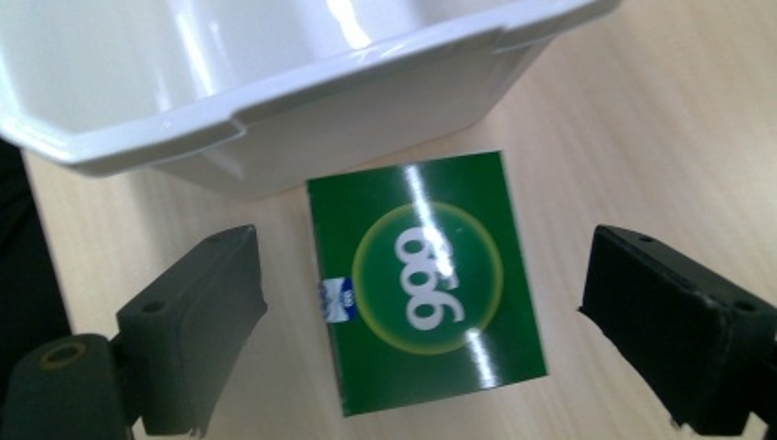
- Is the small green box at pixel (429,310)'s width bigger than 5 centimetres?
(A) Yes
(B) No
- A
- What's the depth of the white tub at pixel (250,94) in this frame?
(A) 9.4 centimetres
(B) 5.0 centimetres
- A
